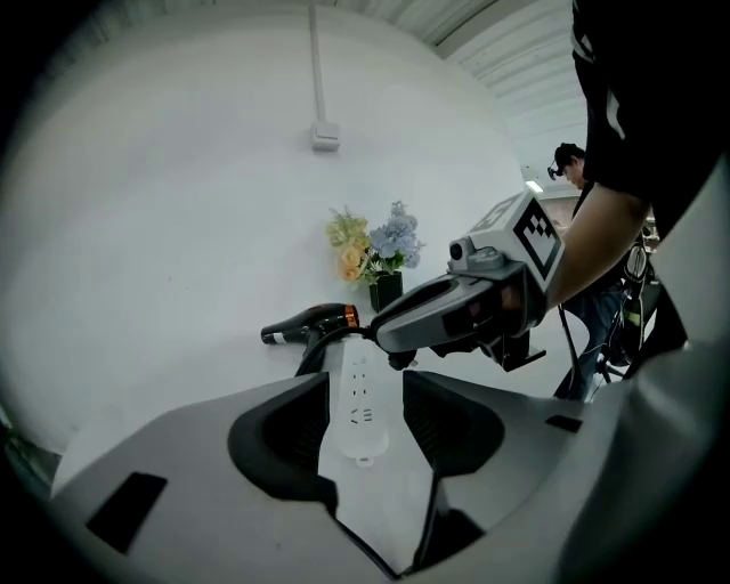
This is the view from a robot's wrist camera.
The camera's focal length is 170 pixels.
Give me the range from the camera to the spot at (x=342, y=191).
20.4in.
Give me the range from the camera to the spot at (x=475, y=233).
6.0in.
From the camera's point of view, which is nearer: the spot at (x=280, y=329) or the spot at (x=378, y=186)?
The spot at (x=280, y=329).
What's the camera's distance to the spot at (x=492, y=354)?
5.5in.
Is the spot at (x=285, y=317) more distant from the camera than 10in? (yes/no)
Yes.
